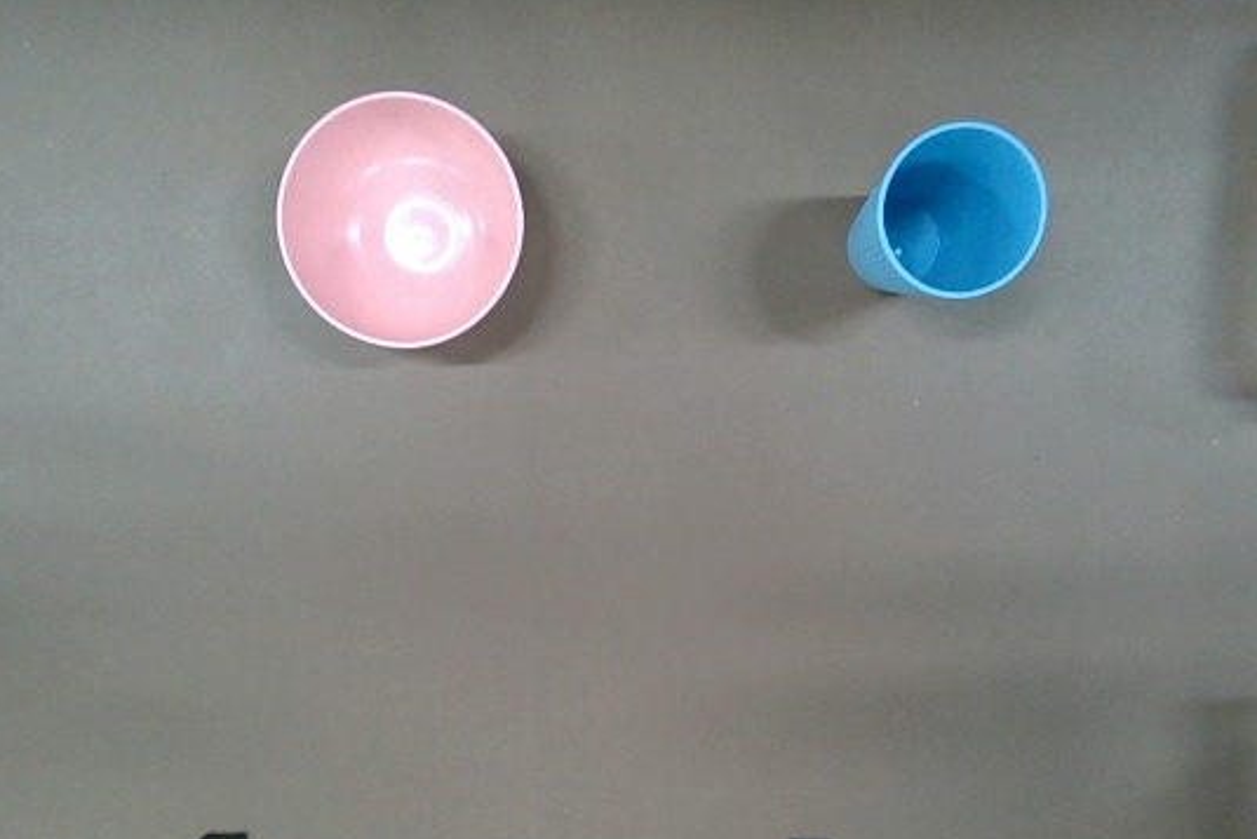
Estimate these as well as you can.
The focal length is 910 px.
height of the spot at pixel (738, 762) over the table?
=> 0 mm
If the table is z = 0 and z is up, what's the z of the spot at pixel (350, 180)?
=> 23 mm
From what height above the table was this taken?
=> 563 mm
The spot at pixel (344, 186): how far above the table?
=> 24 mm
